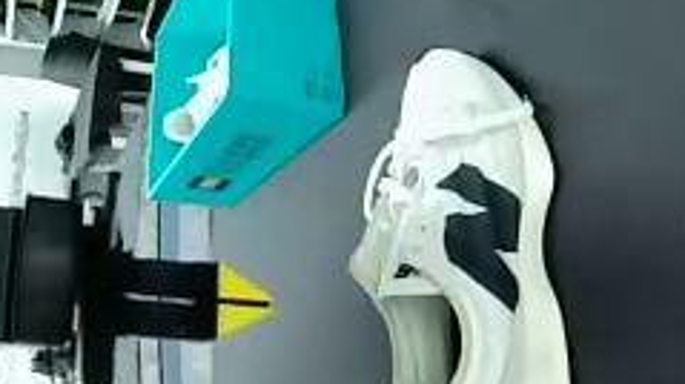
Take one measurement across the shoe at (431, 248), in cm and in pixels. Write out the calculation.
Physical size ≈ 13.2 cm
Opposite edges: (352, 255), (546, 239)
Apparent size = √((546 - 352)² + (255 - 239)²) = 195 px
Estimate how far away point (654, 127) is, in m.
0.332
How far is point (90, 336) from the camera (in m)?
0.284
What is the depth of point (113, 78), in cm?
361.8
